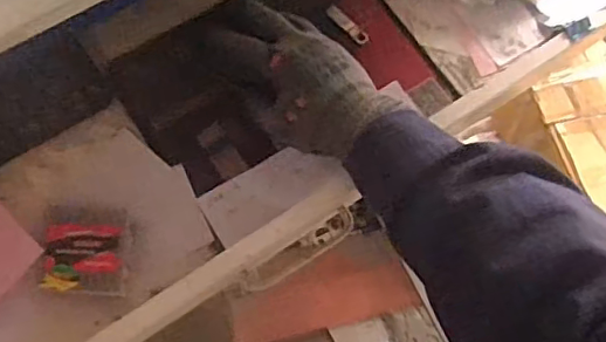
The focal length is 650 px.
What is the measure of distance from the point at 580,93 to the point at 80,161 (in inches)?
40.15

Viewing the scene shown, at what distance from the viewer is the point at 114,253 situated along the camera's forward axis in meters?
0.493

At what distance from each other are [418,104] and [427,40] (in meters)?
0.070

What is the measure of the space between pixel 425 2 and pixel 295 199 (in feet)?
0.761

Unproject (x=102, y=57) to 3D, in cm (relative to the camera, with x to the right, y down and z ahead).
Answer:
(-17.5, -9.8, 55.2)

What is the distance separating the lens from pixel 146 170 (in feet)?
1.723

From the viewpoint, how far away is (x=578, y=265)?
368 mm

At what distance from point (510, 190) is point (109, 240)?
29.1cm

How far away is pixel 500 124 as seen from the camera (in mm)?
1341

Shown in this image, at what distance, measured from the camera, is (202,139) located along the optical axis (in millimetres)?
542

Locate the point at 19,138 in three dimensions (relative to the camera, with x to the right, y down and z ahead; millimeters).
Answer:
(-234, -26, 520)

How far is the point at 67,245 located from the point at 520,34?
1.477ft

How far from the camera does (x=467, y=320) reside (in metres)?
0.410

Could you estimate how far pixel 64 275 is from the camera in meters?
0.480

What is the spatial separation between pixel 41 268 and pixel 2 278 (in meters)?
0.033

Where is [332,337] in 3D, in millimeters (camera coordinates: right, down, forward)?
(64, 381, 1518)

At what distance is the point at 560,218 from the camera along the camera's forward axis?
0.397 meters

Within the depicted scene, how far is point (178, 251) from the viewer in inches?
20.05
